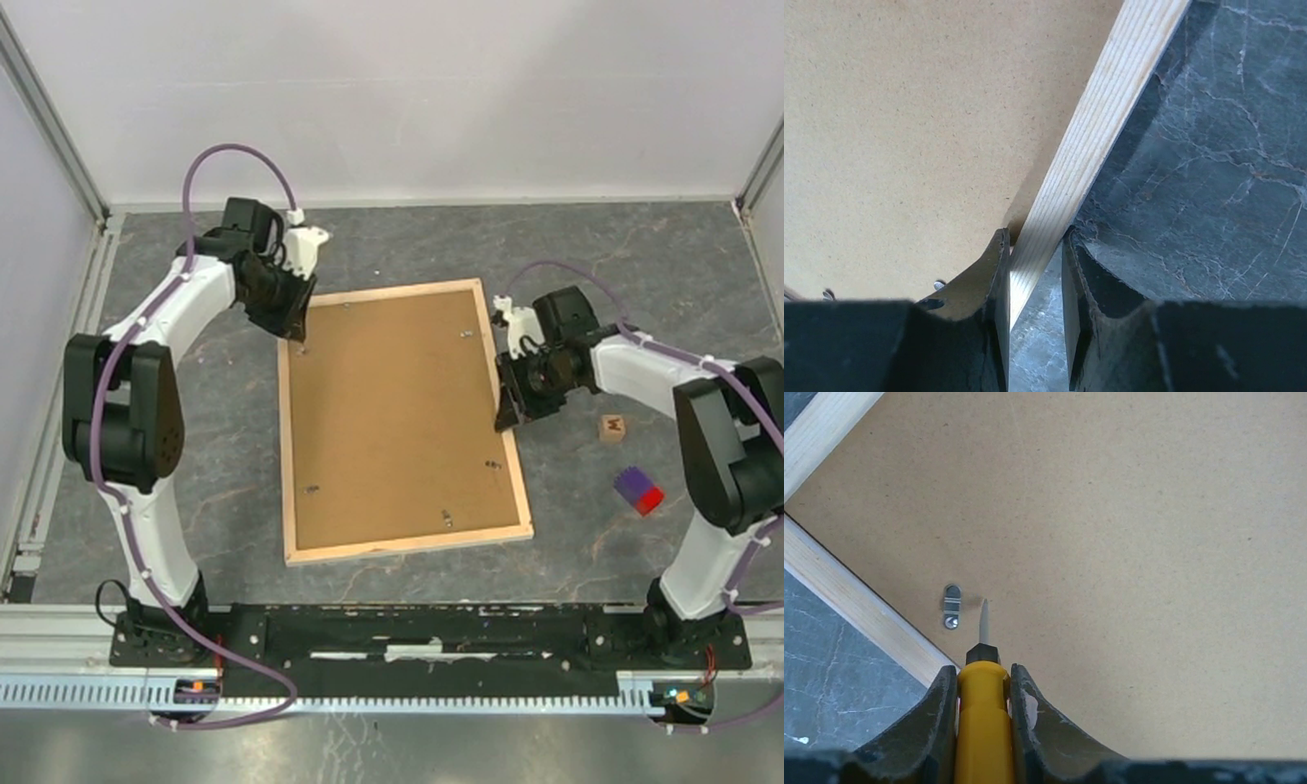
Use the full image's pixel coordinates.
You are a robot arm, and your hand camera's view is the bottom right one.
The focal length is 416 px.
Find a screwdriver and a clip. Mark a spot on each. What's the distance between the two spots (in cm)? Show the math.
Screwdriver: at (984, 719), depth ≈ 9.6 cm
Clip: at (951, 606), depth ≈ 20.1 cm
Gap across the image ≈ 3.5 cm
Depth gap = 20.1 - 9.6 = 10.5 cm
Distance = sqrt(gap across the image^2 + depth gap^2) = sqrt(3.5^2 + 10.5^2) = 11.1 cm
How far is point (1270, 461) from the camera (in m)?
0.193
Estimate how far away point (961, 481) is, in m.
0.184
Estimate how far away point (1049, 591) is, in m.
0.204
